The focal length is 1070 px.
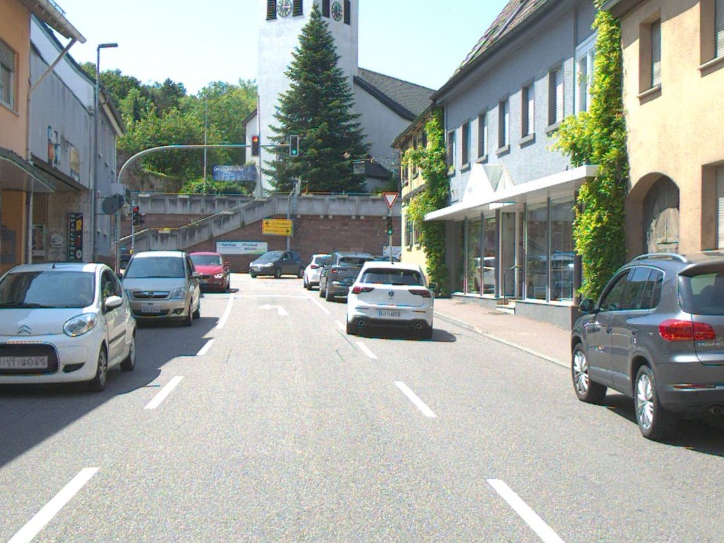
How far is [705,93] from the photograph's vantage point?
16.1 metres

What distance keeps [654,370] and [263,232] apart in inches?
2524

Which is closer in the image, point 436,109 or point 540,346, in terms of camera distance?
point 540,346

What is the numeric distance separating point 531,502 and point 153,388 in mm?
6793

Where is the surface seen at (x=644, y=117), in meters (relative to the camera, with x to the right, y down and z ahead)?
(4.96, -2.57, 18.78)

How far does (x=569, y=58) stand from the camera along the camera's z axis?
2392 centimetres

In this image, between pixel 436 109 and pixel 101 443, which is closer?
pixel 101 443

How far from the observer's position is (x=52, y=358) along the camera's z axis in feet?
39.9

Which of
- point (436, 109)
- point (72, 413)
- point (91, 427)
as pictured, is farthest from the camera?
point (436, 109)

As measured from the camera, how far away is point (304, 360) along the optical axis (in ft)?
52.0

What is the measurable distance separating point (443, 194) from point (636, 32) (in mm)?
17722

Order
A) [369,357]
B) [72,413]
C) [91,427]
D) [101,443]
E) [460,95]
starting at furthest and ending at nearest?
[460,95]
[369,357]
[72,413]
[91,427]
[101,443]

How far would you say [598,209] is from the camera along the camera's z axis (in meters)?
19.9

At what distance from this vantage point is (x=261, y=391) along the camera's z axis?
40.0 feet

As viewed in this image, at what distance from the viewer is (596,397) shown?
12604 mm

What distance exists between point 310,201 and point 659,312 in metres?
64.4

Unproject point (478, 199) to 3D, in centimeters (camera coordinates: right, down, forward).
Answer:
(314, -184, 2881)

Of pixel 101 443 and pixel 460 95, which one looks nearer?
pixel 101 443

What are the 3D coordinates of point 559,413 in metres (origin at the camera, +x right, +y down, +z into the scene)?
(2.08, 1.43, 11.36)

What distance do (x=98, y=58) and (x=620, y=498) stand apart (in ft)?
107

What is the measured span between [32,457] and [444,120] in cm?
3037

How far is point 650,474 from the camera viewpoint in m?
8.17

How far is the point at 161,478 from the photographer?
7.53 metres
